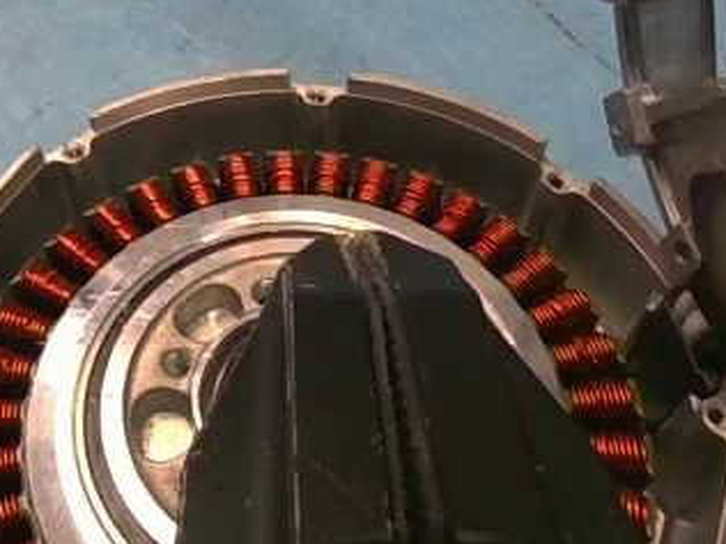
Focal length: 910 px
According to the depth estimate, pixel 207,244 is 110 millimetres from the camera.
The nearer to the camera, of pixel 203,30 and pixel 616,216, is pixel 616,216.
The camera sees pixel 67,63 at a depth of 172 millimetres.
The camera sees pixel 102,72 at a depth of 171 millimetres.
